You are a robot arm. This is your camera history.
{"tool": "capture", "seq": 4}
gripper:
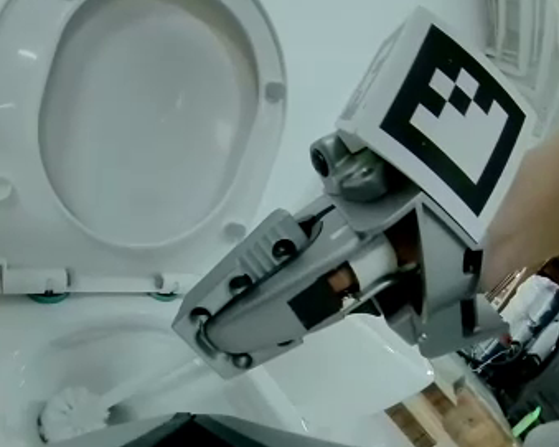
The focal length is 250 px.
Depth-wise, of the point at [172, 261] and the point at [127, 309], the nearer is the point at [127, 309].
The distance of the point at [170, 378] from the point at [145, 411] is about 0.07 m.
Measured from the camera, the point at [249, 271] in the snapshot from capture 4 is 0.13 m away.
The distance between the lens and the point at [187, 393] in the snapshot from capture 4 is 0.30 m.
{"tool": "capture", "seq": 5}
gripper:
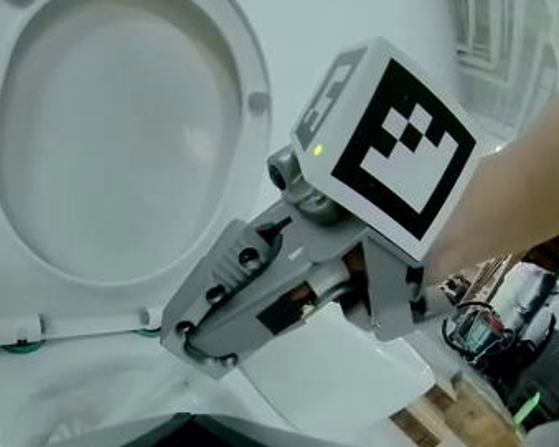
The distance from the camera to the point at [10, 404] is 0.09 m.
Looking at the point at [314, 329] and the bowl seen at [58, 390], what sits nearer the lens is the bowl seen at [58, 390].
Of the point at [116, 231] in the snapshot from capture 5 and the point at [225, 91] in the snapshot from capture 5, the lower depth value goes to the point at [116, 231] in the snapshot from capture 5.
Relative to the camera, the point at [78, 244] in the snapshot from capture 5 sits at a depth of 0.18 m.
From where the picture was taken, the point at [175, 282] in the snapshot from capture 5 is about 0.28 m away.
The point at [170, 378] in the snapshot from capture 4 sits 0.31 m from the camera.
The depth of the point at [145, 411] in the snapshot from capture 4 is 0.27 m.
